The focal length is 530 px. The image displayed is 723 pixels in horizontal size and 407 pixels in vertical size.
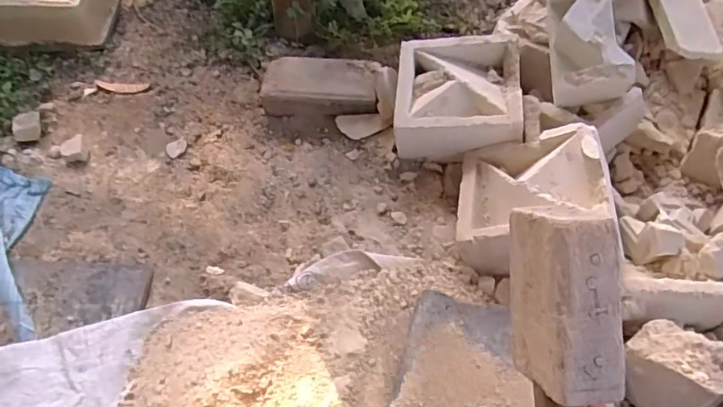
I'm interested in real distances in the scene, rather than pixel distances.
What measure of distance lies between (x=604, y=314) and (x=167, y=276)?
631mm

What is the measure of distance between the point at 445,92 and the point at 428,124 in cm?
7.6

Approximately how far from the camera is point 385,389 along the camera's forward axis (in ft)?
2.079

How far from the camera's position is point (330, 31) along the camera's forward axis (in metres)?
1.045

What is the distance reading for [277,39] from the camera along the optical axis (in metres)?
1.098

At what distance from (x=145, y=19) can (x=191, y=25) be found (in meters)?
0.117

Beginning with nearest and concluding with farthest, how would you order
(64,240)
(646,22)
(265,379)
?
1. (265,379)
2. (64,240)
3. (646,22)

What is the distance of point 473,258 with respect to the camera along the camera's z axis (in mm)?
737

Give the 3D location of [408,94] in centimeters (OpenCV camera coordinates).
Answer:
(7.9, -18.2, 88.7)

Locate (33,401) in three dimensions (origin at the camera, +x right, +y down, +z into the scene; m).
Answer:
(-0.413, 0.250, 0.669)

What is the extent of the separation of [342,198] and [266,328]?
0.257 meters

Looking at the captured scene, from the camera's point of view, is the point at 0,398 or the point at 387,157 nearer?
the point at 0,398

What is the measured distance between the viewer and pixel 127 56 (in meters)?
1.139

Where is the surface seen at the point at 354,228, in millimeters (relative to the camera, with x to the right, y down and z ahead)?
(-11, 38, 825)

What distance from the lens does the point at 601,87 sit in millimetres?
786

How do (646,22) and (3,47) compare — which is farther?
(3,47)

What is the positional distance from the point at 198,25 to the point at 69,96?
1.028 feet

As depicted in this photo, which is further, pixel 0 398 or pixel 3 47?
pixel 3 47

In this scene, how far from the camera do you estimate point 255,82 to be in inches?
41.49

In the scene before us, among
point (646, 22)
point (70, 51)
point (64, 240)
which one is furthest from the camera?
point (70, 51)

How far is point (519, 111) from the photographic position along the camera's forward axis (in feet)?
2.685

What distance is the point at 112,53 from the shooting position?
1147 millimetres

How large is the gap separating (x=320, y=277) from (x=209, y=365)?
0.185m
